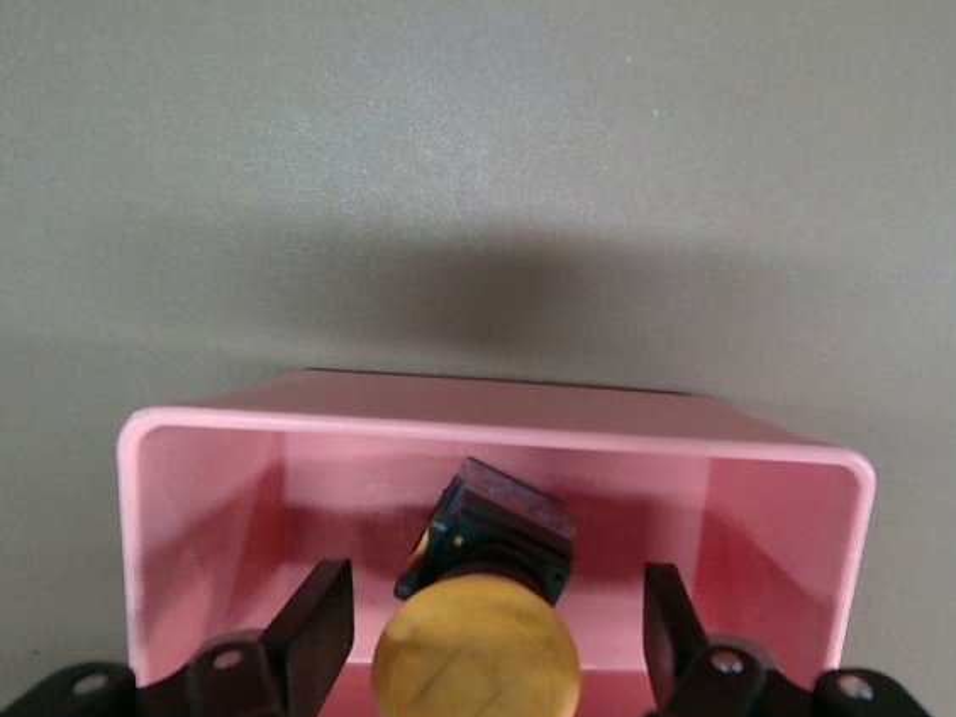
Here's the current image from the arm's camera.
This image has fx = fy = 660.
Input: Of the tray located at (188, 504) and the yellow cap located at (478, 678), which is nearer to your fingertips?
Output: I'd say the yellow cap.
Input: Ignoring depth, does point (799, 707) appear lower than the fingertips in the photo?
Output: Yes.
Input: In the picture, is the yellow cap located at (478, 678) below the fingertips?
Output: Yes.
